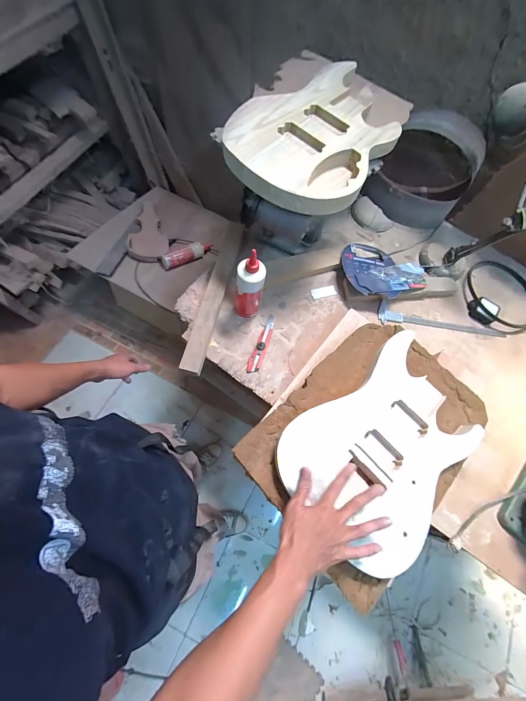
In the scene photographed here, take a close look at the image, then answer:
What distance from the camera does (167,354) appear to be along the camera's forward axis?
1.420 m

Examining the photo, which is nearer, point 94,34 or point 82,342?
point 94,34

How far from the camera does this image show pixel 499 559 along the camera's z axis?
639 mm

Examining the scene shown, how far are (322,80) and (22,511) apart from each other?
38.07 inches

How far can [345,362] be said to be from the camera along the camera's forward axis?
66.2 centimetres

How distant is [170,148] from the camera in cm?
121.9

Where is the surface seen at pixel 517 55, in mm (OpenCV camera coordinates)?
(627, -729, 700)

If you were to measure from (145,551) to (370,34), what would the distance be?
1281mm

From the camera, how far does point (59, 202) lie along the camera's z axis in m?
1.261

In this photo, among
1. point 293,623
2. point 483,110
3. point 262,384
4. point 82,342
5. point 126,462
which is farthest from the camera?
point 82,342

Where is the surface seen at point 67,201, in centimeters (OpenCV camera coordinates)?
(-89.9, -68.6, 130.1)

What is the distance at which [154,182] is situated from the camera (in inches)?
55.22

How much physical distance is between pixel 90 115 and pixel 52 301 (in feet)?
2.731

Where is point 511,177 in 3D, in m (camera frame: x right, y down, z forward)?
(0.699, -0.490, 0.805)

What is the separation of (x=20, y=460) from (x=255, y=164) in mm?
598

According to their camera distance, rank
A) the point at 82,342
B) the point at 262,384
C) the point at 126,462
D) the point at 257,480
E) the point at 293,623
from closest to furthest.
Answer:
the point at 126,462 < the point at 257,480 < the point at 262,384 < the point at 293,623 < the point at 82,342

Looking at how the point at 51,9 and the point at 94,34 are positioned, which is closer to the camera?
the point at 51,9

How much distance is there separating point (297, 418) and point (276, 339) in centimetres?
27.4

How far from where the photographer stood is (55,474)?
0.239m

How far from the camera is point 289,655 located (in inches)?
43.20

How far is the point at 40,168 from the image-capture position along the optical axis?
1121 millimetres

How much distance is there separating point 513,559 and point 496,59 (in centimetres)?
119.8

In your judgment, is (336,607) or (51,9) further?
(336,607)
